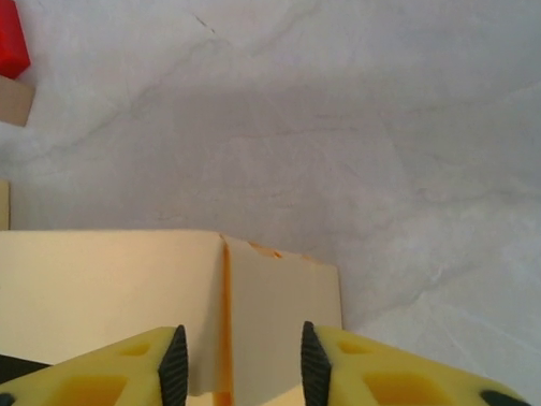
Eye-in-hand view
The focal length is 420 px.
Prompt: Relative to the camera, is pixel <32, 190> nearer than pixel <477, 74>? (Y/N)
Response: N

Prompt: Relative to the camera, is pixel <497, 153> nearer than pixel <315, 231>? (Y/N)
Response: Y

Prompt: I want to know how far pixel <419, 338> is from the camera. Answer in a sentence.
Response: The distance from the camera to pixel <419, 338> is 7.1 inches.

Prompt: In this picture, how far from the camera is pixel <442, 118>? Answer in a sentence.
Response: The estimated depth of pixel <442, 118> from the camera is 7.3 inches.

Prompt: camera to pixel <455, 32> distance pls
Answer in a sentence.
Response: Pixel <455, 32> lies at roughly 7.3 inches from the camera.

